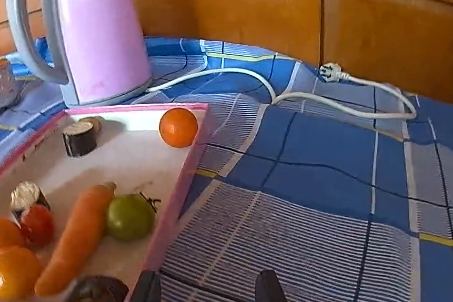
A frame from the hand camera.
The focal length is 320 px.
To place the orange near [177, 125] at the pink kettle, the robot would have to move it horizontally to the left in the image.
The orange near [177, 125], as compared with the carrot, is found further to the right in the image.
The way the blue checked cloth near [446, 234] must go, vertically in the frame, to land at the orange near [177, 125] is up.
